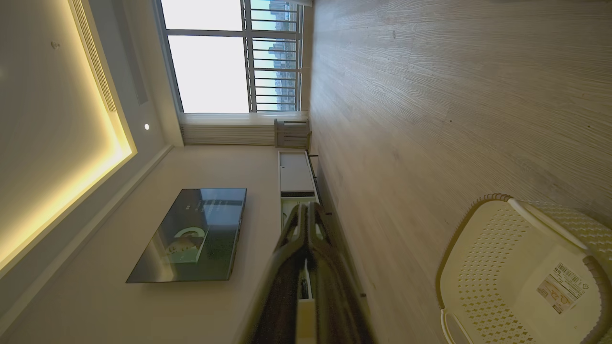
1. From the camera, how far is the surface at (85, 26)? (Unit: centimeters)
That's 261.9 cm.
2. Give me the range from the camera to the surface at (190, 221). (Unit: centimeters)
I'd say 227.9 cm.
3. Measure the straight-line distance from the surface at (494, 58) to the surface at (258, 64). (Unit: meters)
About 3.962 m.
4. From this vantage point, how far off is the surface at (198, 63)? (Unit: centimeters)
The depth is 405.8 cm.
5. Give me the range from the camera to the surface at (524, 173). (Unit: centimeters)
Around 46.5 cm.
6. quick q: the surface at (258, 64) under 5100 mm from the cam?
Yes.
